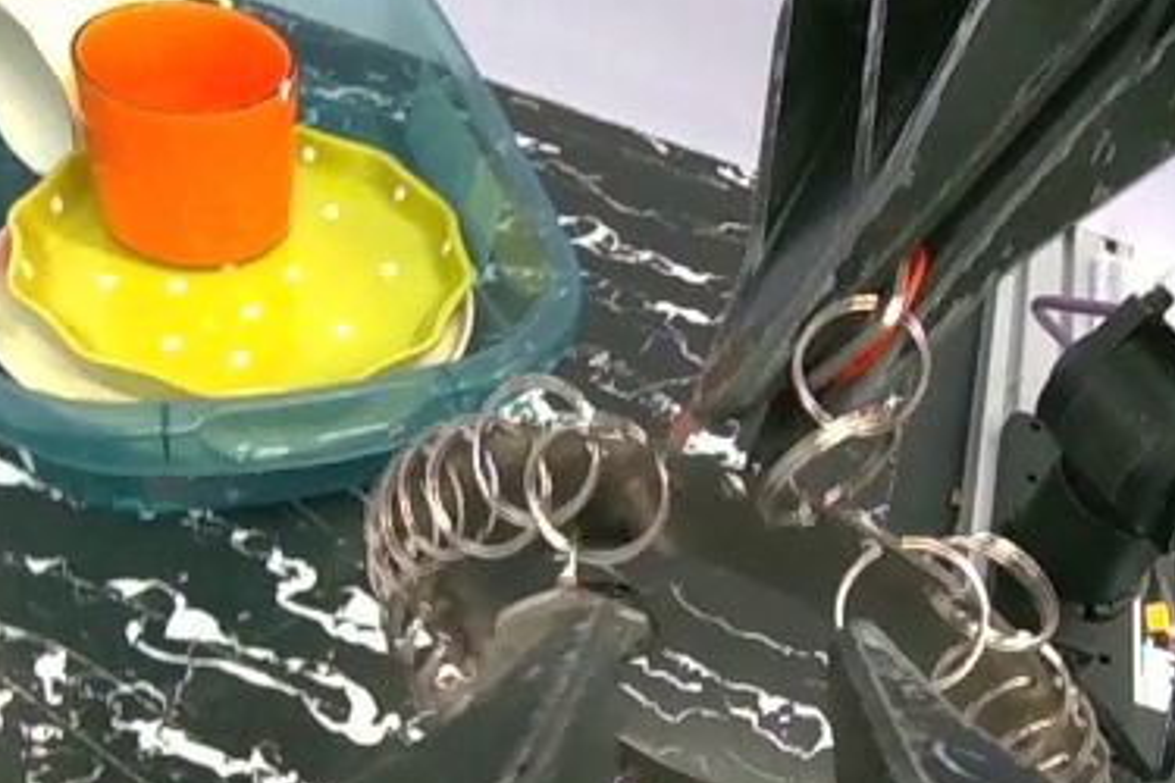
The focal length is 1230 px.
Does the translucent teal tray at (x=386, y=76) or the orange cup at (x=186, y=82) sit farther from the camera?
translucent teal tray
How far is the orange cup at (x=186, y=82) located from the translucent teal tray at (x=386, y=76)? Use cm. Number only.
19.3
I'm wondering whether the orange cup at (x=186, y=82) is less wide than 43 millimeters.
Nope
